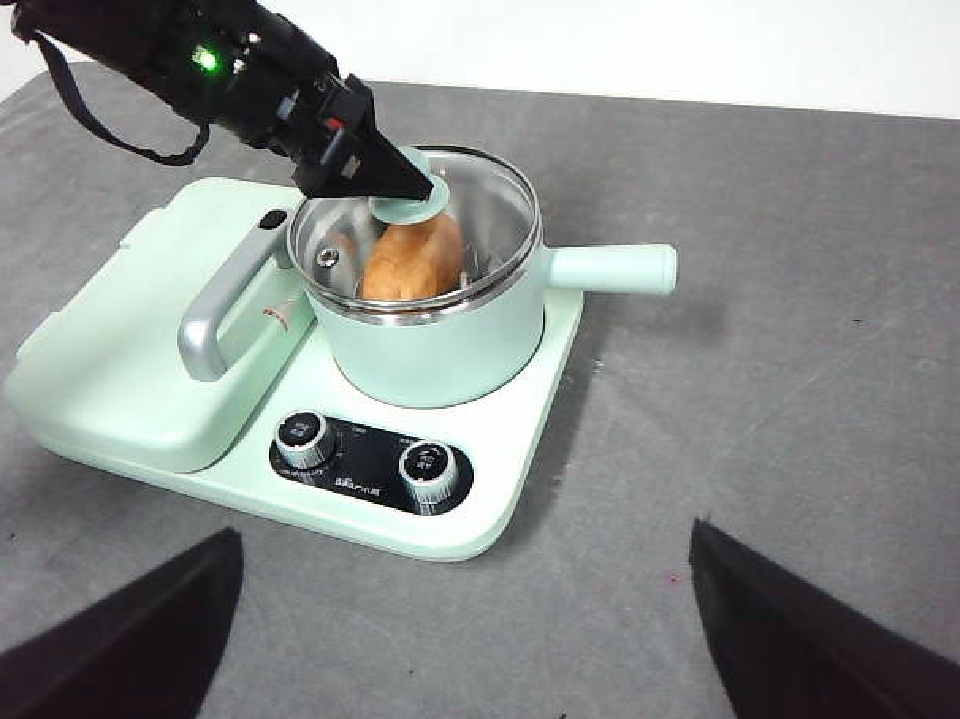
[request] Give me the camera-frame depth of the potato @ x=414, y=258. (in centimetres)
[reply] Around 43.6 cm
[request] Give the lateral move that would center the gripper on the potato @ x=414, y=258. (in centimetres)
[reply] Left by 3.2 cm
